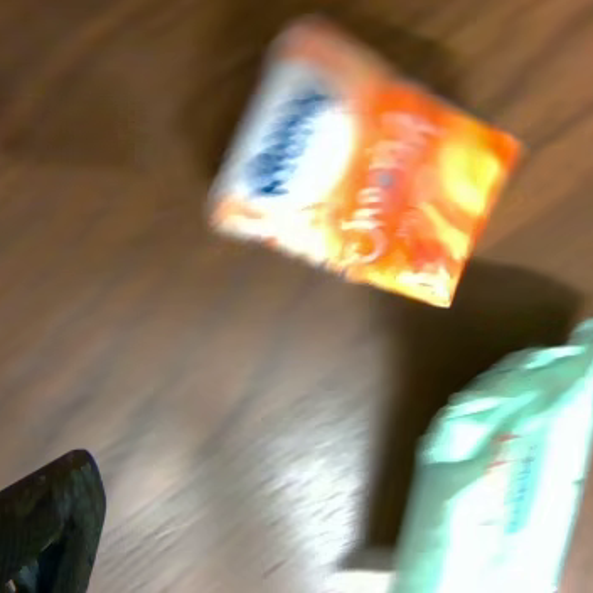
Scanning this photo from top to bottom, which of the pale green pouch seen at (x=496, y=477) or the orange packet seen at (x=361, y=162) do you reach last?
The pale green pouch.

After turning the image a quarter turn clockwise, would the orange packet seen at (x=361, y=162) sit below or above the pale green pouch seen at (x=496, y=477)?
Above.

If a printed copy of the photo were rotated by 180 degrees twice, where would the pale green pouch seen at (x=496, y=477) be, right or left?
Right.

